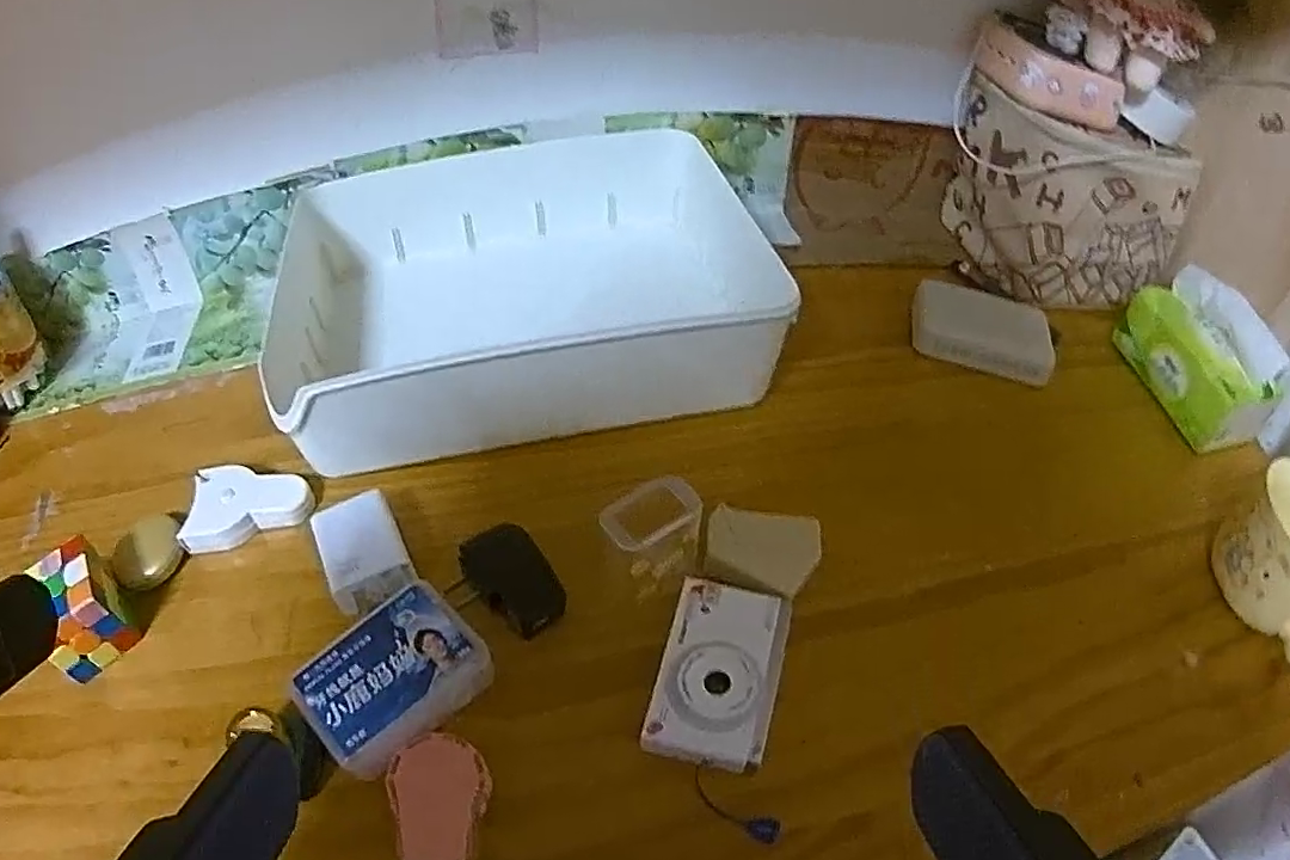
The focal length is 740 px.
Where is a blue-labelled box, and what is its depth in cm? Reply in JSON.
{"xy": [394, 677], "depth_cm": 32.5}
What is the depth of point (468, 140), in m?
0.508
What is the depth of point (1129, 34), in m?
0.355
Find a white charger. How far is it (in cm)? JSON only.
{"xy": [358, 564], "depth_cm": 37.1}
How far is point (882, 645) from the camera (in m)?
0.365
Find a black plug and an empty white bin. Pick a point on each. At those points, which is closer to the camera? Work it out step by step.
Black plug: at (516, 582), depth: about 36.8 cm
Empty white bin: at (526, 301), depth: about 53.1 cm
Compare the depths: 36.8 < 53.1
Answer: black plug
